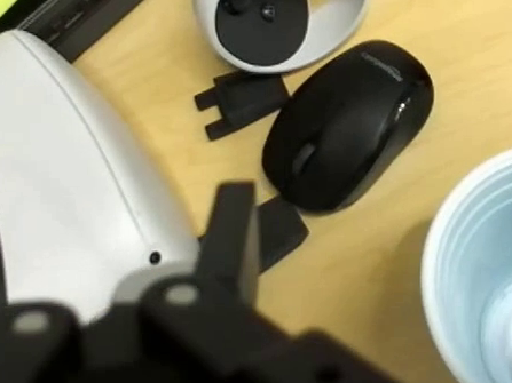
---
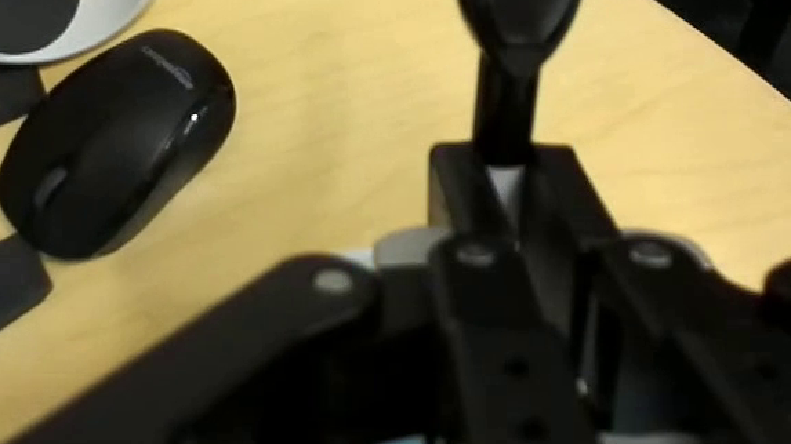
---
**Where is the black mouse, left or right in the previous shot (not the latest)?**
right

